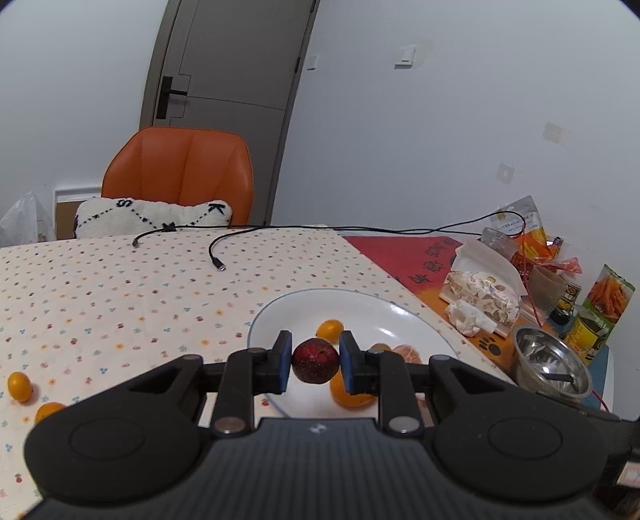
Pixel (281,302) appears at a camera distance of 29.6cm.
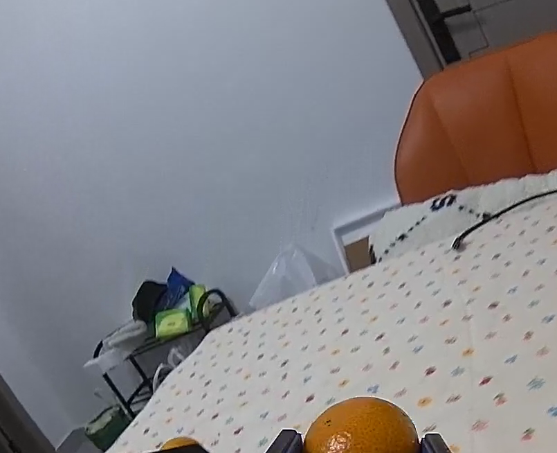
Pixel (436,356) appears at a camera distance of 30.4cm.
